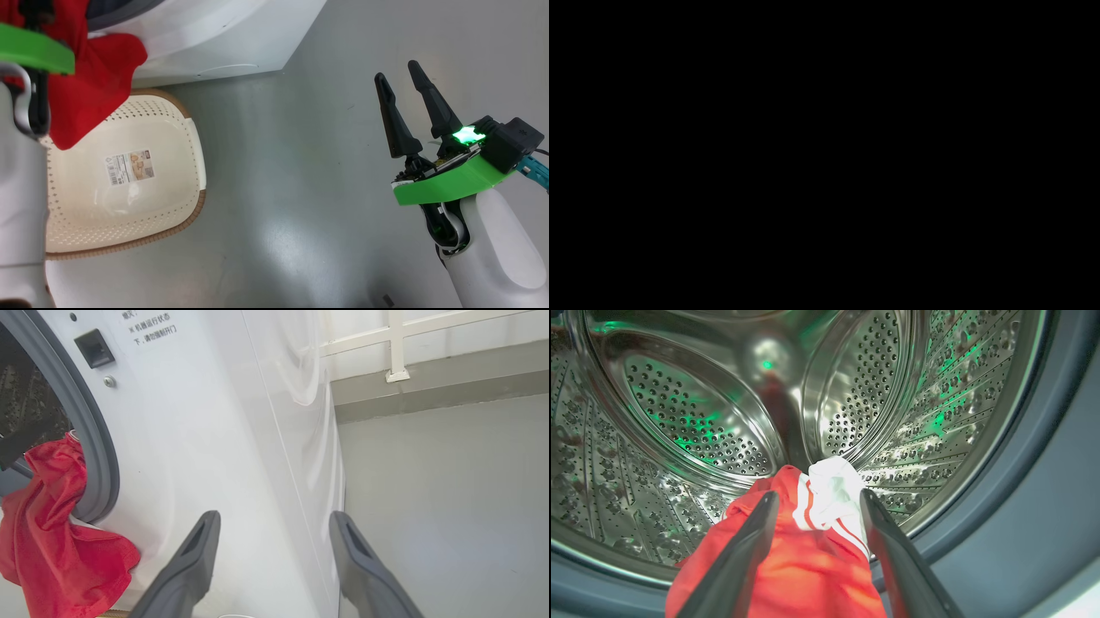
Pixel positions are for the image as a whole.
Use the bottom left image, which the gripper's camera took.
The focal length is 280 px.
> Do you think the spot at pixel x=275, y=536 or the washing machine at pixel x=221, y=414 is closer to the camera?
the washing machine at pixel x=221, y=414
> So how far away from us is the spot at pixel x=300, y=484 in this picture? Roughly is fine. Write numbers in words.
twenty-six centimetres
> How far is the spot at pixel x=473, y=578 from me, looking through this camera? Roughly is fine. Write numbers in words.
thirty-nine centimetres
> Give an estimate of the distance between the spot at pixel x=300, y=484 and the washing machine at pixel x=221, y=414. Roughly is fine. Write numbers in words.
twelve centimetres
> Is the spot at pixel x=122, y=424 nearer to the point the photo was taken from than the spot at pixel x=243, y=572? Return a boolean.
true
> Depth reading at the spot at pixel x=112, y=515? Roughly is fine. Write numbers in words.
twenty-eight centimetres
